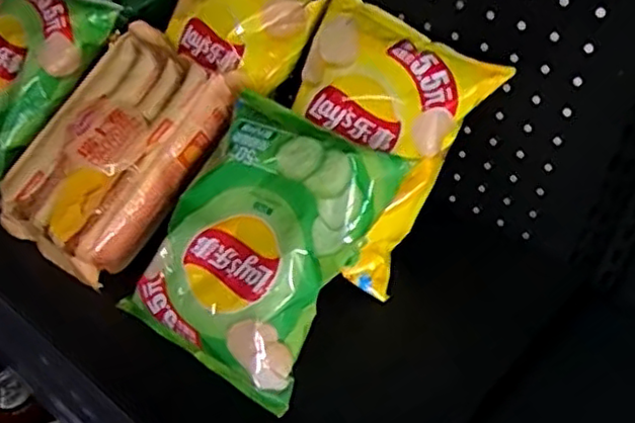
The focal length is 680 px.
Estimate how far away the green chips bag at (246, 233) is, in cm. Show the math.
Opposite edges: (318, 126), (201, 363)
Physical size ~ 20.0 cm
Apparent size = sqrt((318 - 201)**2 + (363 - 126)**2) = 264 px
Depth = focal length * physical size / apparent size = 680 * 20.0 / 264 = 51.5 cm
